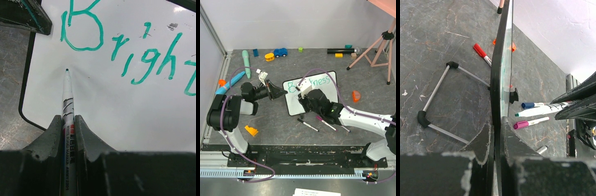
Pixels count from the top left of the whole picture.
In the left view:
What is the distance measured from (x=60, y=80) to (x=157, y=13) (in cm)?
11.3

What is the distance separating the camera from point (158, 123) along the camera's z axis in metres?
0.205

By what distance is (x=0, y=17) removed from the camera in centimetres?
15.7

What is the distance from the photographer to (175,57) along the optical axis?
0.165 meters

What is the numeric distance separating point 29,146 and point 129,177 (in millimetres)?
62

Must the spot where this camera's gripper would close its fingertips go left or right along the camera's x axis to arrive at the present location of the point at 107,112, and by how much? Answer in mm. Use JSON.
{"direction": "right", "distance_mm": 35}

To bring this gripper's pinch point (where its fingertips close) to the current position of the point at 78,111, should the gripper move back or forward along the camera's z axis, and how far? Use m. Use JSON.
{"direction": "forward", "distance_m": 0.070}

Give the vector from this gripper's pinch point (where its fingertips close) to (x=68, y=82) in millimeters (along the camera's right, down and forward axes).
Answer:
(-3, -32, 12)

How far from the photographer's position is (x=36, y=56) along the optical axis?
189mm

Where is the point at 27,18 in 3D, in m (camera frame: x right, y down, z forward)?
(-0.066, -0.075, 0.159)

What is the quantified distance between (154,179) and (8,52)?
320 mm

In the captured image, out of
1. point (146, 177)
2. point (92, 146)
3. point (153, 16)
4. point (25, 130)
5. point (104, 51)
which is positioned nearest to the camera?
point (146, 177)

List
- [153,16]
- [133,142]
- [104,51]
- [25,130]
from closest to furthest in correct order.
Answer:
[153,16] < [104,51] < [133,142] < [25,130]

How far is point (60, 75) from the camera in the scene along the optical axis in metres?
0.196

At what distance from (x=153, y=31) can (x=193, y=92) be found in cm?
6.9

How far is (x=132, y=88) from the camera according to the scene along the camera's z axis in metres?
0.188

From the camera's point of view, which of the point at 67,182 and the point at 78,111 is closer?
the point at 67,182

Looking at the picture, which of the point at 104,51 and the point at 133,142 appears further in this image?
the point at 133,142

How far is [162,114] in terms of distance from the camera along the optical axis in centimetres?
19.8

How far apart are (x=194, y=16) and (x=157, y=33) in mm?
27

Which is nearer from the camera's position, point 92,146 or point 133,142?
point 92,146

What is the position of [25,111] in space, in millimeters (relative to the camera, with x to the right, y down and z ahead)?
(-102, 19, 236)

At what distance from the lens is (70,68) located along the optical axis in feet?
0.619

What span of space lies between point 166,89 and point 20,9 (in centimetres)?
15.8

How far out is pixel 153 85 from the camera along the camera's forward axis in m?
0.182

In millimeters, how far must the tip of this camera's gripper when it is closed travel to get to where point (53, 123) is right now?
33

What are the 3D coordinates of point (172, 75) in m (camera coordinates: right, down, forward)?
(0.067, -0.021, 0.173)
